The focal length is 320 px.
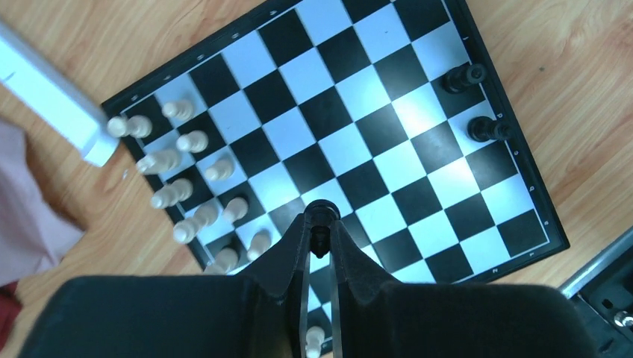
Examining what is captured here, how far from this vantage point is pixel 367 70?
24.0 centimetres

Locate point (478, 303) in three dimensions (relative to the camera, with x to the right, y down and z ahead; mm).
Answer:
(16, 12, 32)

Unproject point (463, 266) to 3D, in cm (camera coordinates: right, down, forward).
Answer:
(11.8, 7.0, 26.6)

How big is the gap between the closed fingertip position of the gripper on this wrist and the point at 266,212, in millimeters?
125

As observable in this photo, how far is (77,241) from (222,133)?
0.17m

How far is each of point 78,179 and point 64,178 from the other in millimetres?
13

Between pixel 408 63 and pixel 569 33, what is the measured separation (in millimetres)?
128

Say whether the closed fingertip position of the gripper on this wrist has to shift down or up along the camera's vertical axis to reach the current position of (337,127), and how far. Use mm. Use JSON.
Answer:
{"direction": "up", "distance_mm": 60}

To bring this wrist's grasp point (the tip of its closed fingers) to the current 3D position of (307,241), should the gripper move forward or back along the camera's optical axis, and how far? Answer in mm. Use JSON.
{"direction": "back", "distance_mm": 40}

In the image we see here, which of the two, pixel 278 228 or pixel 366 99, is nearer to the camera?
pixel 366 99

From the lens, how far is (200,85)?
250mm

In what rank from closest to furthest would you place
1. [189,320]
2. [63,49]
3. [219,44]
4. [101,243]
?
[189,320] → [219,44] → [63,49] → [101,243]

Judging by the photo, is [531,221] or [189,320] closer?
[189,320]

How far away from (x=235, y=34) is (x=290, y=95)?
6.1cm

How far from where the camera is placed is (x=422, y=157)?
0.25 metres

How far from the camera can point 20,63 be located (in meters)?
0.25

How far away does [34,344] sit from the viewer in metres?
0.03

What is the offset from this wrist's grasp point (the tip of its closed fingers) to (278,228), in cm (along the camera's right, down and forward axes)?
(-3.6, 2.0, 11.9)

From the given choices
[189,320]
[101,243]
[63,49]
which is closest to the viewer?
[189,320]

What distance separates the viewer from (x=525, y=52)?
0.25 metres

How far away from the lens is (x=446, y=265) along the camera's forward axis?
26.7 cm

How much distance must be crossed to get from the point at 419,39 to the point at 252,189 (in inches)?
6.75

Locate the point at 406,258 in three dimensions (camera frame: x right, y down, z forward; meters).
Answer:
(0.070, 0.063, 0.267)

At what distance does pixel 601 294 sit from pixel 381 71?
0.884 feet

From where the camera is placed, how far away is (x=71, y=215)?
29.4 centimetres

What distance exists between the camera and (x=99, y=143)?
0.25m

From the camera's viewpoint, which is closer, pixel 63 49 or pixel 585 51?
pixel 585 51
